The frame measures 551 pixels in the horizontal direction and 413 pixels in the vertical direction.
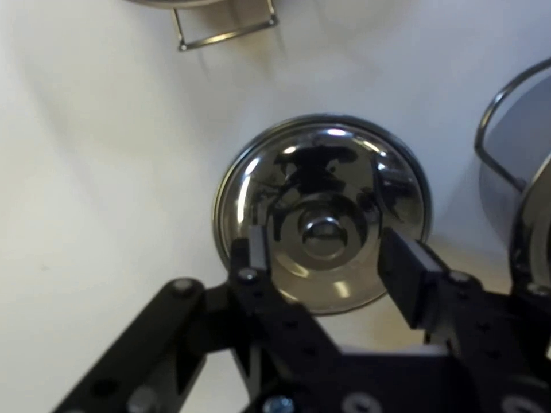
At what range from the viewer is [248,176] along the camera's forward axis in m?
0.179

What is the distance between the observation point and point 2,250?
0.194 m

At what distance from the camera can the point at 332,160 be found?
0.174 metres

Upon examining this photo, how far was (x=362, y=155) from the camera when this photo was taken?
0.568 feet

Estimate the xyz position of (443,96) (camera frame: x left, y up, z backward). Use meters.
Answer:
(-0.067, 0.044, -0.173)

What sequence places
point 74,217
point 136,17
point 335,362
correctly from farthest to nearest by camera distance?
point 74,217
point 136,17
point 335,362

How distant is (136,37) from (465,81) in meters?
0.131

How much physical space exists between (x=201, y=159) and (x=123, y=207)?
4.3 cm

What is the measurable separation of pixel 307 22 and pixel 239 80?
34 millimetres

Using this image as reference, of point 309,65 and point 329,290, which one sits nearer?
point 309,65

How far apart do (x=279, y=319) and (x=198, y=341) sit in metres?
0.028

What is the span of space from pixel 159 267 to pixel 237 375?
7.3cm

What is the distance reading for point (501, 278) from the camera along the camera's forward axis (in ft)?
0.657

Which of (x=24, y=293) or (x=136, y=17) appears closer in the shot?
(x=136, y=17)

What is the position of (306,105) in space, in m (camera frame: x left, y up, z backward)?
(-0.012, 0.041, -0.174)

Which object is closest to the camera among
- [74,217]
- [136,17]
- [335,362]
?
[335,362]

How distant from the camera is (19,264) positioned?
0.645 ft

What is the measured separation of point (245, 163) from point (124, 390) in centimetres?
11.4

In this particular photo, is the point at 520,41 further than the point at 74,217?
No

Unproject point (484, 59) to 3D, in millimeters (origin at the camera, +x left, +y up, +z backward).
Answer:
(-80, 57, -169)

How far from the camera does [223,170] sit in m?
0.183

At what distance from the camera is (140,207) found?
0.188 metres

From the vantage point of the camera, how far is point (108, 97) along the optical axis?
172 mm
